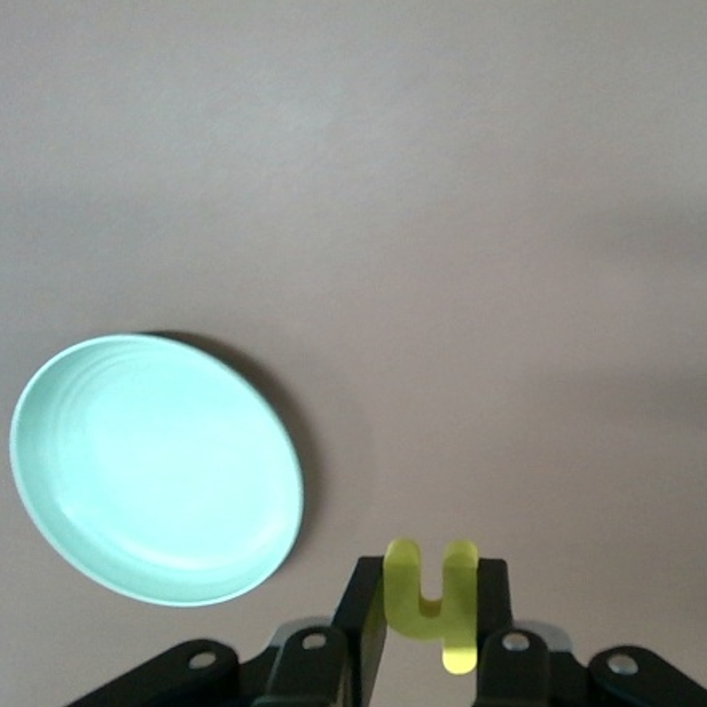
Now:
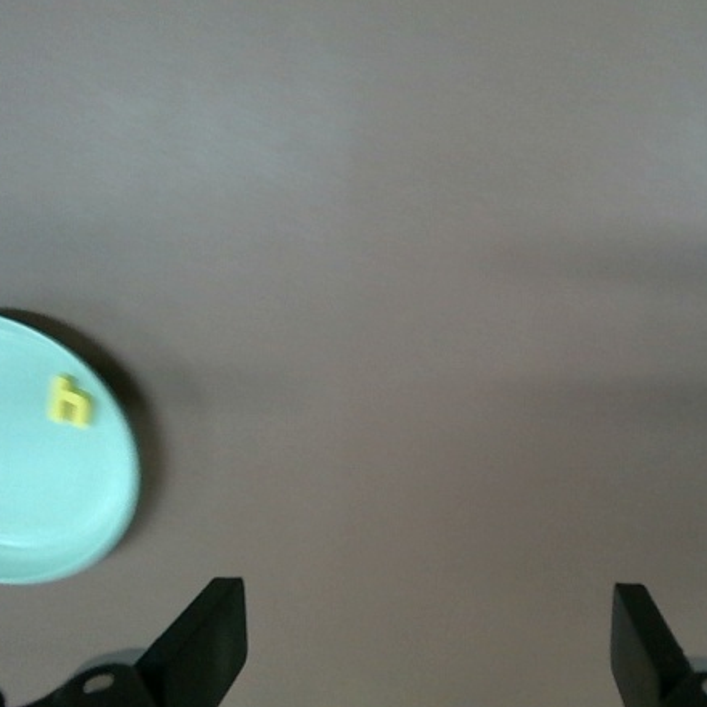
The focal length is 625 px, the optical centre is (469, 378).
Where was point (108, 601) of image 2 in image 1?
[271, 616]
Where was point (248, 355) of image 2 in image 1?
[413, 369]
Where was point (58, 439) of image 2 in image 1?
[223, 458]
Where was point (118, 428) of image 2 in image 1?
[280, 444]
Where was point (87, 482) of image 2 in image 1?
[251, 501]
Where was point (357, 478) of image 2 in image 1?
[526, 493]
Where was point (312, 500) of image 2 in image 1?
[478, 517]
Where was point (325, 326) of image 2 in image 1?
[495, 336]
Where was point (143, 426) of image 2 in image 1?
[306, 444]
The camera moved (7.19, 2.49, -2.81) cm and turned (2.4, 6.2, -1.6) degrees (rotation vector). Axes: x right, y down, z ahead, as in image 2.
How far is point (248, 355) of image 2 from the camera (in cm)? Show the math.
Match in image 1: (413, 369)
Lens distortion: small
With the camera's turn undone = (413, 369) rotated by (-2.4, -6.2, 1.6) degrees = (344, 393)
Parallax in x = 344 - 248 = 96 px
Pixels from centre = 344 - 469 = -125 px
Depth = (focal length * move right - pixels from centre * move ahead) / parallax = (625 * 7.19 - (-125) * (-2.81)) / 96 = (4493.75 - 351.25) / 96 = 4142.5 / 96 = 43.2 cm
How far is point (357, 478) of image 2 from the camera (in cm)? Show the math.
Match in image 1: (526, 493)
Lens distortion: small
With the camera's turn undone = (526, 493) rotated by (-2.4, -6.2, 1.6) degrees = (455, 520)
Parallax in x = 455 - 357 = 98 px
Pixels from centre = 455 - 469 = -14 px
Depth = (focal length * move right - pixels from centre * move ahead) / parallax = (625 * 7.19 - (-14) * (-2.81)) / 98 = (4493.75 - 39.34) / 98 = 4454.41 / 98 = 45.5 cm
